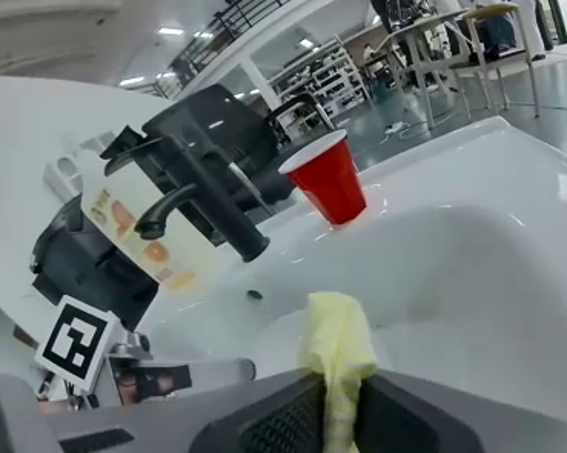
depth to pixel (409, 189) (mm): 203
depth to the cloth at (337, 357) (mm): 87
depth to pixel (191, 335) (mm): 343
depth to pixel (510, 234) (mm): 102
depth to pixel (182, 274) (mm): 345
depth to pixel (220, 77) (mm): 5027
